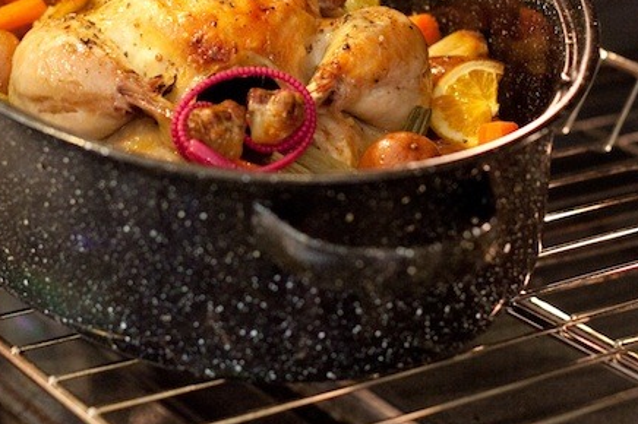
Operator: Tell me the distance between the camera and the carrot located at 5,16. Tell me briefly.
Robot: Approximately 1364 mm.
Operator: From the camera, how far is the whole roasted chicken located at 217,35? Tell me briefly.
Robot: I'd estimate 1269 mm.
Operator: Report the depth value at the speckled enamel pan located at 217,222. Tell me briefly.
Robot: Roughly 1075 mm from the viewpoint.
